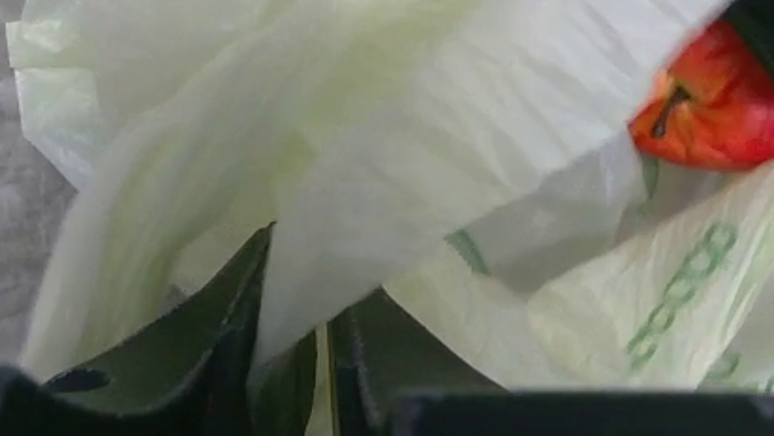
**The red apple at pixel (712,108) — depth? (Unit: centimetres) Leave out the unit.**
23.1

**What's the left-right separation from the fingertips to the red apple at pixel (712,108)? (Unit: centimetres) Leave out the unit. Positive means right.**
12.5

